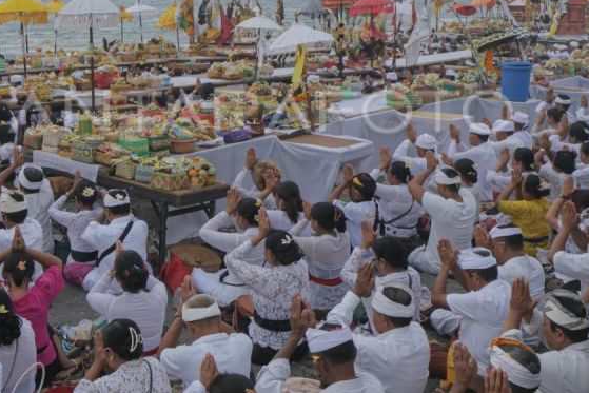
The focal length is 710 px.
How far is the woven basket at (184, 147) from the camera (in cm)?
924.2
